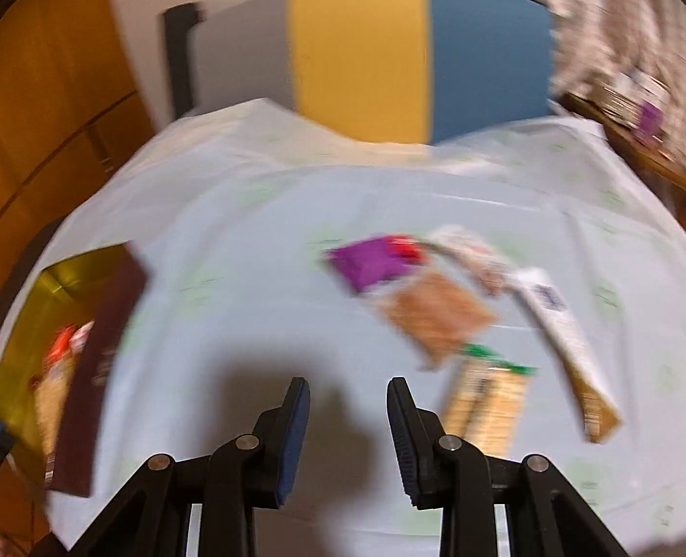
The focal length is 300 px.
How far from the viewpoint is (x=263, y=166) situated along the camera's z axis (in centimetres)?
47.6

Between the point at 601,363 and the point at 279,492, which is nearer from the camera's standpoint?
the point at 279,492

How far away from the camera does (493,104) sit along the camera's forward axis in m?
0.65

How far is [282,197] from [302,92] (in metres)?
0.61

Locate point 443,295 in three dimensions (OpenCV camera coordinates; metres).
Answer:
(0.079, 0.013, 0.226)

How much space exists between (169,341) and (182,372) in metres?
0.03

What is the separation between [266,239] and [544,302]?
0.923ft

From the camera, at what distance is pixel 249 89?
758 mm

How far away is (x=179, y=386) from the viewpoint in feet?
0.68

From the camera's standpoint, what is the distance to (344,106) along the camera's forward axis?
759 mm

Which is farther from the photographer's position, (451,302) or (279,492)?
(451,302)

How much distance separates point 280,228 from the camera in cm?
31.1

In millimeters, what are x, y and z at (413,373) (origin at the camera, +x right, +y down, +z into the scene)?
(52, 69, 207)

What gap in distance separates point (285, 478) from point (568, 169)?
71.7 centimetres

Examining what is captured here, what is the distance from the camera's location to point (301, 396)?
0.10 metres

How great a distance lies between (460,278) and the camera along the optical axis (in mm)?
257

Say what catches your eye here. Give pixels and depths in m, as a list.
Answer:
- tablecloth (237, 239): 0.304 m
- loose snacks (432, 316): 0.215 m

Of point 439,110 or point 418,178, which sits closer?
point 418,178
